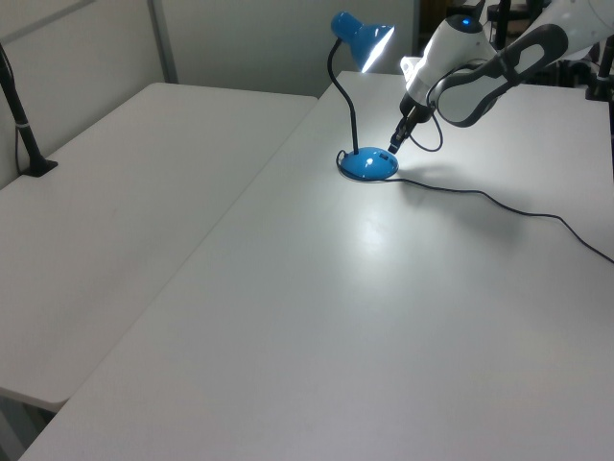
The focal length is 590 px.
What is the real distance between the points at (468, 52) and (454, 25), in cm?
5.7
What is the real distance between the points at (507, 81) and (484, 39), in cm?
14.5
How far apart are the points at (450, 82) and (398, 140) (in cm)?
23.5
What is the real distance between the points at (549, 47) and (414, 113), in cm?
34.4
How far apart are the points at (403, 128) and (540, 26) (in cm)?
38.7
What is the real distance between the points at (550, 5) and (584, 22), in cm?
6.8
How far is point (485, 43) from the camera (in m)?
1.102
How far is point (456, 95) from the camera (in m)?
1.055
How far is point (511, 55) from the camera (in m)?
0.978
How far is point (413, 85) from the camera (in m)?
1.202
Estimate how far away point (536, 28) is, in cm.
95.0
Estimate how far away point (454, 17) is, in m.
1.109
